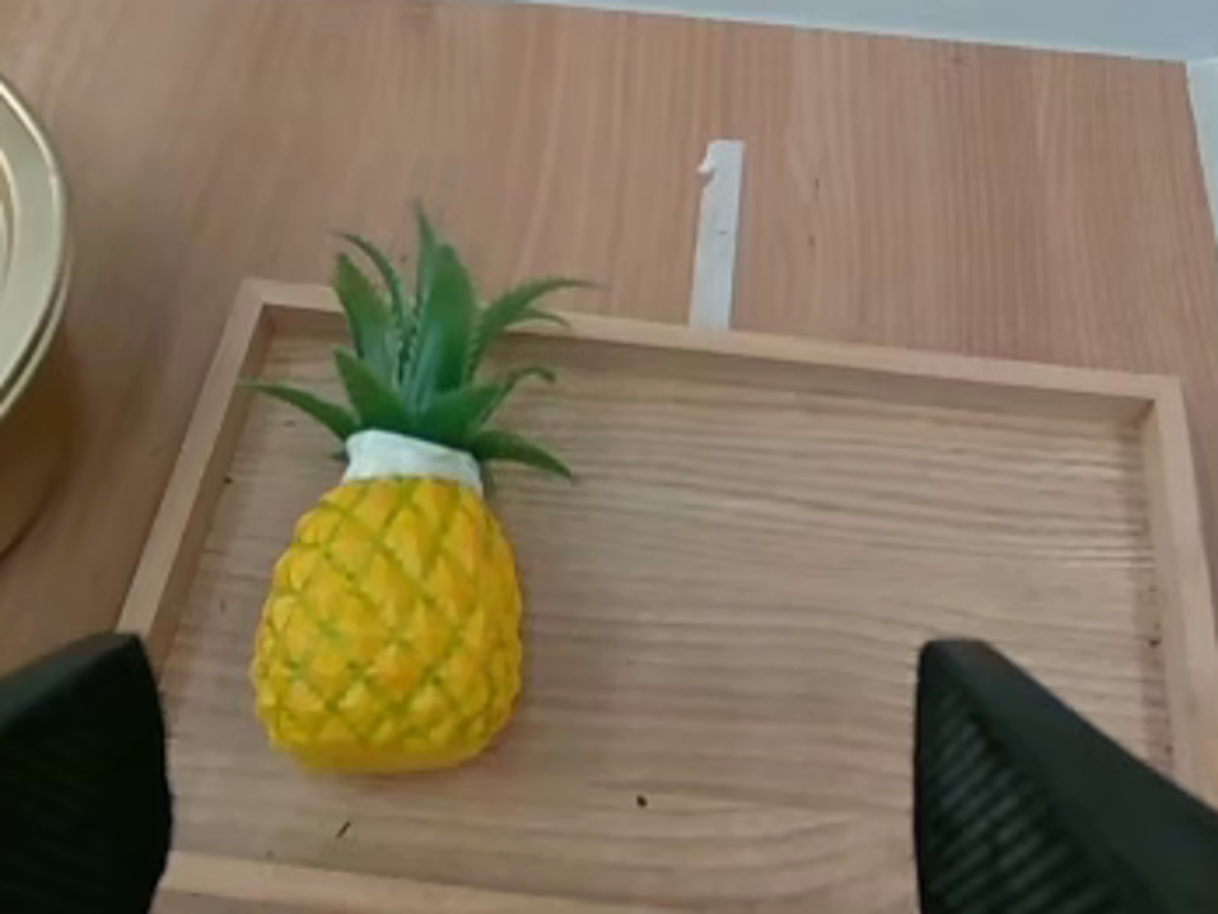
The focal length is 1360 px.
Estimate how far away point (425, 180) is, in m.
0.427
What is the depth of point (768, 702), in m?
0.327
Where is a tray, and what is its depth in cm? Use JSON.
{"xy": [789, 513], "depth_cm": 35.6}
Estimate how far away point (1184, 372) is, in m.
0.396
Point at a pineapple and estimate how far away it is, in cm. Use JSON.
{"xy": [390, 614], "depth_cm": 27.6}
